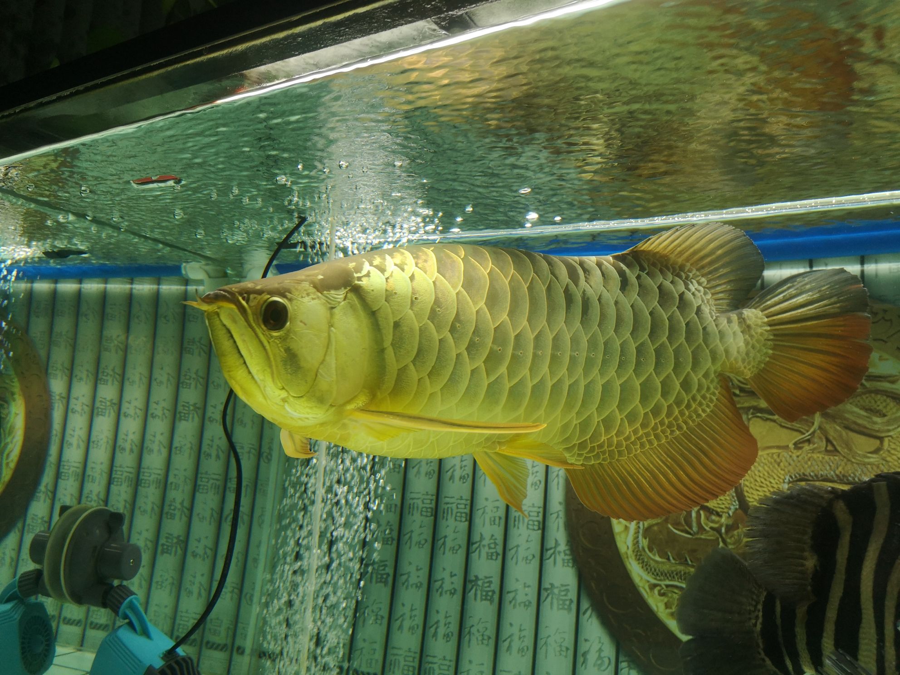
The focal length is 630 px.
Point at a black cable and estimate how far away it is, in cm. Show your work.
Pixel: (237, 482)
Edge pixels: (173, 655), (299, 216)
Span in pixels = sqrt((299 - 173)^2 + (655 - 216)^2) = 457 px
Real span: about 40.0 cm
Depth = focal length * real span / span in pixels = 630 * 40.0 / 457 = 55.1 cm
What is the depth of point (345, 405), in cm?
31.6
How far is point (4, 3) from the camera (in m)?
0.709
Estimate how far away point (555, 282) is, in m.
0.360
